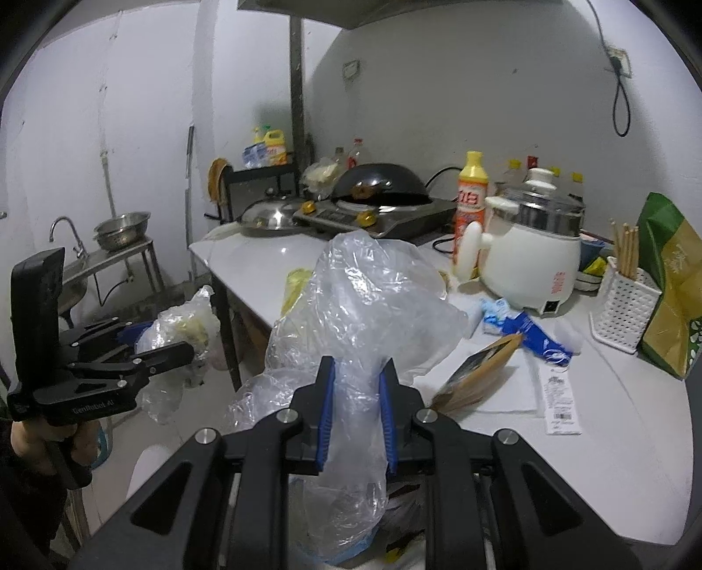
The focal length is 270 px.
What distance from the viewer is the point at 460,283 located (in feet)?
1.540

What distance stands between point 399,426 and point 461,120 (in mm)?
892

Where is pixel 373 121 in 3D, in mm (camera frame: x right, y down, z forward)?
(70, -677, 904)

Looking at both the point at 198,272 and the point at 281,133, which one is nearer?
the point at 281,133

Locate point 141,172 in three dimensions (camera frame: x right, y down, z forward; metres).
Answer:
(-1.230, -0.692, 1.057)

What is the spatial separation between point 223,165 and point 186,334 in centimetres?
98.8

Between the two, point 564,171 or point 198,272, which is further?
point 198,272

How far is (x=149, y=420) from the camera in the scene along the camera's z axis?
0.898 m

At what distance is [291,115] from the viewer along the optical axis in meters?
1.068

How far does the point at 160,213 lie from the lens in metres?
1.232

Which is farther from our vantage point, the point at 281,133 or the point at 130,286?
the point at 130,286

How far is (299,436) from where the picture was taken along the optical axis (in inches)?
2.74

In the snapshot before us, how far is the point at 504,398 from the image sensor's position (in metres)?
0.240

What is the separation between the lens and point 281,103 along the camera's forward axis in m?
1.112

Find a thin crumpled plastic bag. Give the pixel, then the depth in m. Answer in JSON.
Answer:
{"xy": [364, 307], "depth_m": 0.118}

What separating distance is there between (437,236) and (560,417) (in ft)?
1.923

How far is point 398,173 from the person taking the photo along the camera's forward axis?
705 mm

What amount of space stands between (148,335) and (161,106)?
1.676 meters
